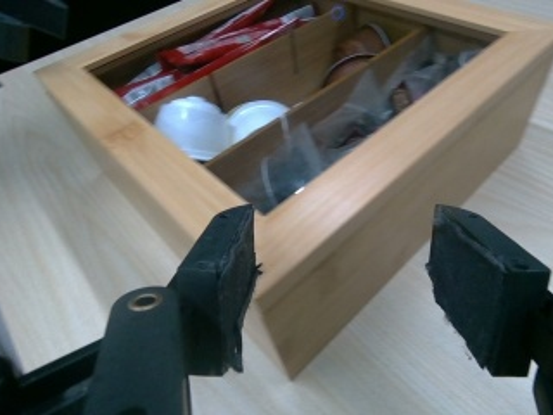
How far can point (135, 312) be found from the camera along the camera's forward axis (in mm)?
66

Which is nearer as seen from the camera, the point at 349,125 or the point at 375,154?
the point at 375,154

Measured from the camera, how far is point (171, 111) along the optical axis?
21.2 centimetres

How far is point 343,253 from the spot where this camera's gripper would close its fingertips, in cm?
3.8

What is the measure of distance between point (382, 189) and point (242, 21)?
0.695 ft

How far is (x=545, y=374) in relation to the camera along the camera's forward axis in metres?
0.062

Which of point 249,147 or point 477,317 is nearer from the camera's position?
point 477,317

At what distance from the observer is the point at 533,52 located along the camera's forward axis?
0.189 metres

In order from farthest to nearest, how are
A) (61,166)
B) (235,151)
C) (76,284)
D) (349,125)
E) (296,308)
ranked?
(61,166) > (76,284) > (349,125) > (235,151) > (296,308)

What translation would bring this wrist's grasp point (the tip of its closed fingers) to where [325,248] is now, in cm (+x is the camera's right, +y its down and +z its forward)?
(-0.1, 0.8, 2.1)

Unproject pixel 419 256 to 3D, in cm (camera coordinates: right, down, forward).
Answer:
(8.5, 2.9, 21.6)

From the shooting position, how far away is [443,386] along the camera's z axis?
16.9 cm

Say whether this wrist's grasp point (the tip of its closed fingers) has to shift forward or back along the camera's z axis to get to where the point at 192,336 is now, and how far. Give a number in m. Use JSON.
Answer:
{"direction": "back", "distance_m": 0.037}

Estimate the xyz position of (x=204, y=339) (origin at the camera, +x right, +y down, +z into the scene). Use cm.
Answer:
(-1.4, 2.5, 7.4)

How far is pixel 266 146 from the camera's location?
199mm

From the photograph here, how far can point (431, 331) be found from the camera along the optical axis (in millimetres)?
186

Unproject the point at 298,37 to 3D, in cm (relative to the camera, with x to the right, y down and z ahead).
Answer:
(1.6, -12.3, 26.9)

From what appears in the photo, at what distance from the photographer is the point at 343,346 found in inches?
7.46

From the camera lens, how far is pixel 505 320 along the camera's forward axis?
0.068 m

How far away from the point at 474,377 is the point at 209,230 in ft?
0.508

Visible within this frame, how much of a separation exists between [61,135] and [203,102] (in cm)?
20.9

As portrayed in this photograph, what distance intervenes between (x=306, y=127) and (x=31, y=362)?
19.6 cm

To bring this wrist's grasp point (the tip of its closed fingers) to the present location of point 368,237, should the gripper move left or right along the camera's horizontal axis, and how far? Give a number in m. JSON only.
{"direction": "right", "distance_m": 0.020}

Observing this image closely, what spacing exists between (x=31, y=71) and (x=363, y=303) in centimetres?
46.6

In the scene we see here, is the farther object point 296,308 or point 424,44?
point 424,44

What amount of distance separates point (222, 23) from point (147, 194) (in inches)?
7.31

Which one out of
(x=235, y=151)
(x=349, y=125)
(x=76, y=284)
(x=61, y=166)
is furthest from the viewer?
(x=61, y=166)
